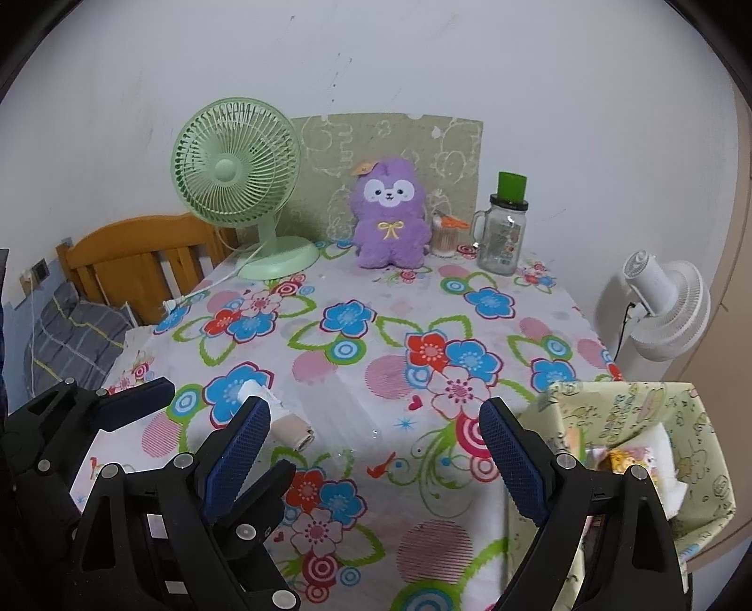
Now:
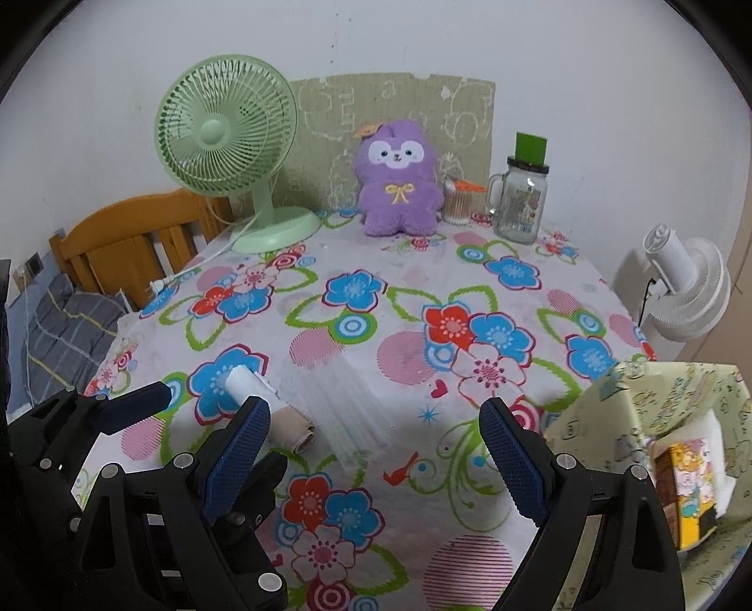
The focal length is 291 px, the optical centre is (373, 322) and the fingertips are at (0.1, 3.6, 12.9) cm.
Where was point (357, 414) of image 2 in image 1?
[347, 421]
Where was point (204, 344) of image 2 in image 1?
[216, 361]
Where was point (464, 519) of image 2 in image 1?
[431, 507]
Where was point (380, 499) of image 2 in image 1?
[364, 489]
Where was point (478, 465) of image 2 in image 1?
[445, 465]
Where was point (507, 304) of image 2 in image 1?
[481, 332]
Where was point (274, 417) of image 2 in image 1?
[277, 421]
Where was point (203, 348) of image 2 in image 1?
[215, 364]
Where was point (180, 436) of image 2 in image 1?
[197, 438]
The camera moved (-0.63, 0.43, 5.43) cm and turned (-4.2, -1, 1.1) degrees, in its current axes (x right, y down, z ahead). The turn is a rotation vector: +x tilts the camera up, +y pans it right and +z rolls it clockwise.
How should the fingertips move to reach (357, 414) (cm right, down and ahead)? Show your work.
In image 1: (347, 421)
Lens distortion: too large to triangulate
Depth by eye ~ 21.9 cm
Right of the camera ~ -1.2 cm
Down from the camera ~ 7.2 cm
From the fingertips = (right, down, depth) - fingertips = (-1.2, 7.2, 21.9) - (0.1, 3.6, 12.9) = (-1.3, 3.6, 9.0) cm
Would the fingertips close on that exact spot? no
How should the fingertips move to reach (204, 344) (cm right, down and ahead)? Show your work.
In image 1: (216, 361)
Lens distortion: too large to triangulate
Depth by eye ~ 28.3 cm
Right of the camera ~ -18.9 cm
Down from the camera ~ 2.5 cm
From the fingertips = (right, down, depth) - fingertips = (-18.9, 2.5, 28.3) - (0.1, 3.6, 12.9) = (-19.0, -1.1, 15.4) cm
Would the fingertips close on that exact spot? no
